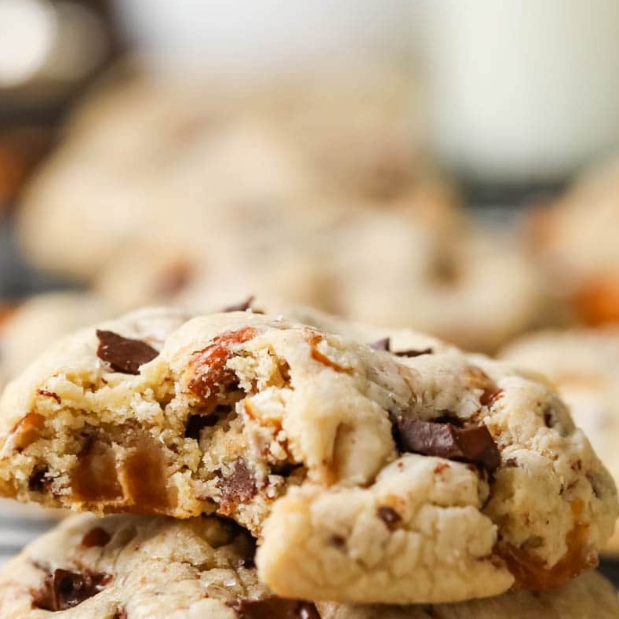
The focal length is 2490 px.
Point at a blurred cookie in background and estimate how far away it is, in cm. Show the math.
Position in the image: (217, 160)
Opposite edges: (23, 202), (416, 121)
Span in pixels = sqrt((416 - 23)**2 + (202 - 121)**2) = 401 px
True span ~ 9.2 cm
Distance from the camera = focal length * true span / span in pixels = 2490 * 9.2 / 401 = 57.1 cm
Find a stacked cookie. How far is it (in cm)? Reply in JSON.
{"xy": [298, 535], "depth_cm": 29.5}
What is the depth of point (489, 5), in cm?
60.3
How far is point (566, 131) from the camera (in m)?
0.616
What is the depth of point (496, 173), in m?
0.623
